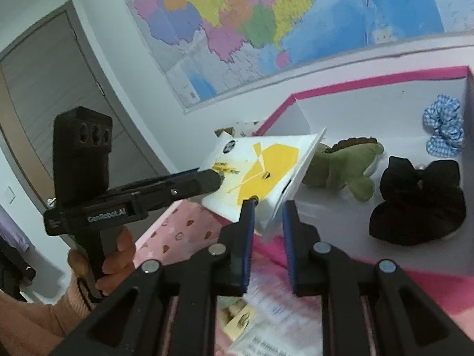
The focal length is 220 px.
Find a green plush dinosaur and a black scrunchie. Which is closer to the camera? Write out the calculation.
Green plush dinosaur: pixel (345, 164), depth: about 25.1 cm
Black scrunchie: pixel (423, 208), depth: about 16.1 cm
Comparison: 16.1 < 25.1
Closer: black scrunchie
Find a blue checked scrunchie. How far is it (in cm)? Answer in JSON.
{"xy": [443, 116], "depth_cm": 18.5}
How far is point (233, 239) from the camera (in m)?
0.09
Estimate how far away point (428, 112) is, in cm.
21.5
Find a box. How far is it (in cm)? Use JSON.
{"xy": [394, 118], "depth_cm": 27.4}
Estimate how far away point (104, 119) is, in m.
0.18
